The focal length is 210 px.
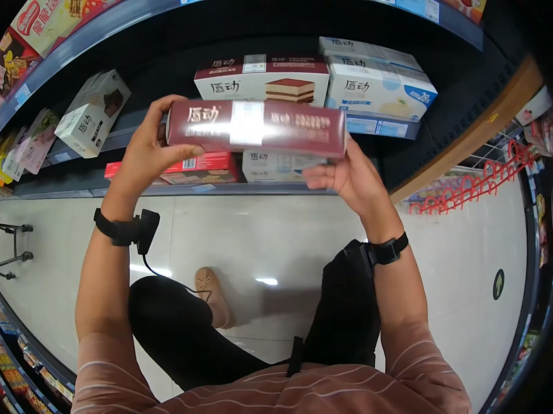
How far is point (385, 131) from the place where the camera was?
418mm

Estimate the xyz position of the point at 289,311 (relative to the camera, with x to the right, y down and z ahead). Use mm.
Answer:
(62, 394, 737)

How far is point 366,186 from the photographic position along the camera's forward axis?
0.29m

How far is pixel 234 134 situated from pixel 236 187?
1.435 ft

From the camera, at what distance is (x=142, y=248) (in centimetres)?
28.4

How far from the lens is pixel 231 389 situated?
214mm

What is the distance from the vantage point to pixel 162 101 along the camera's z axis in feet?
0.73

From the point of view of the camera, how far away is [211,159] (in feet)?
1.79

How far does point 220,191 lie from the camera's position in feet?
2.23

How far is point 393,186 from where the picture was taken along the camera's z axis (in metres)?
0.65

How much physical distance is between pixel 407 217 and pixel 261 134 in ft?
2.75

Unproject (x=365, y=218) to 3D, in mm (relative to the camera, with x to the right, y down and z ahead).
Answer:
(143, 19, 317)

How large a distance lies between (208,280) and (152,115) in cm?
61.7

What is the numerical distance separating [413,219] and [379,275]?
26.43 inches

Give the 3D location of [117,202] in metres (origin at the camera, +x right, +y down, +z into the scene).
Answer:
(-0.204, -0.005, 0.219)

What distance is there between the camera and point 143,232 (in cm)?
27.0

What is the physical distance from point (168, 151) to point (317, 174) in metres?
0.23
